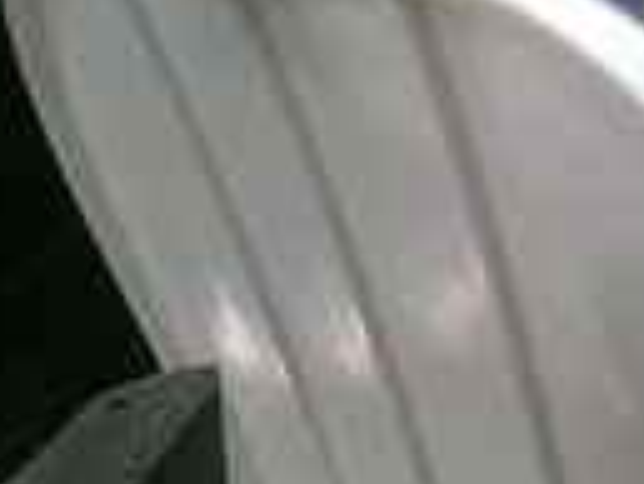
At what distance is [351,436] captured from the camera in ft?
0.575

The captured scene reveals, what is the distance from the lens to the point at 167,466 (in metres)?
0.088

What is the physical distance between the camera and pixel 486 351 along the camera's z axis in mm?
131

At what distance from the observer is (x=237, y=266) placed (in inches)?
7.09

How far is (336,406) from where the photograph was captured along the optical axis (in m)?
0.174

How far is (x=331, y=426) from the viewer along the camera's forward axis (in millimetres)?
180

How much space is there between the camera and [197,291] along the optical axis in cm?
20.0
